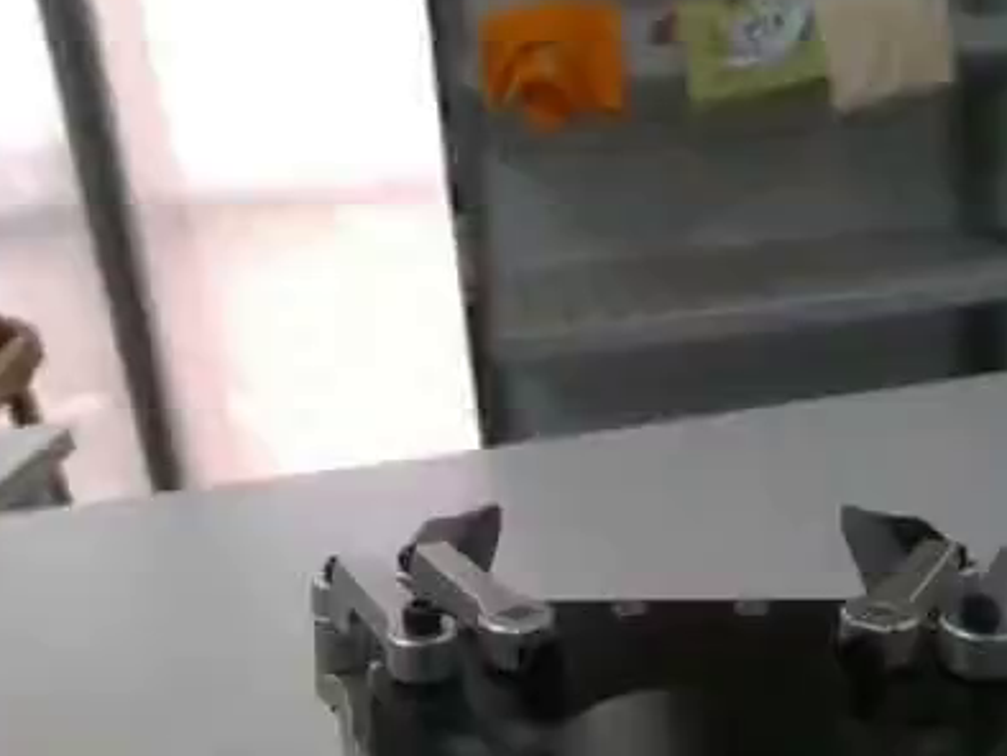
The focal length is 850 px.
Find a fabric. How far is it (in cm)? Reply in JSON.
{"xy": [555, 49], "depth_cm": 106.9}
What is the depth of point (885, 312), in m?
1.219
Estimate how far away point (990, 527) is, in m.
0.460
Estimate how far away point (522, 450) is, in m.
0.615
